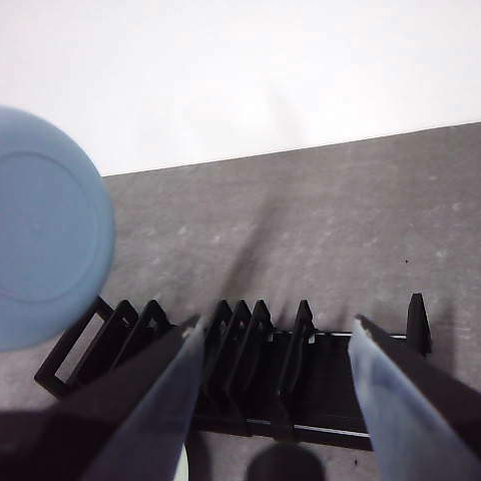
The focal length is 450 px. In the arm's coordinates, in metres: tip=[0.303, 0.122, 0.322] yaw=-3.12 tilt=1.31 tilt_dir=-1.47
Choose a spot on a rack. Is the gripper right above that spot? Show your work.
Rack: at (251, 372)
Spot straight below the gripper: below the picture
Error right in the picture ≈ -0.103 m
Error up in the picture ≈ 0.194 m
Picture right, in the arm's axes = (cos(yaw), sin(yaw)) = (cos(-3.12), sin(-3.12)) = (-1.000, -0.022)
Picture up, in the arm's axes = (-sin(yaw), cos(yaw)) = (0.022, -1.000)
Move = error right × picture right + error up × picture up = -0.103 × (-1.000, -0.022) + 0.194 × (0.022, -1.000) = (0.107, -0.192) m
Goal = tip + move = (0.303, 0.122) + (0.107, -0.192) = (0.410, -0.070) m
Length of the move = √(0.107² + (-0.192)²) = 0.220 m
Lined up (within 0.02 m)? 0.220 ≥ 0.02, so no
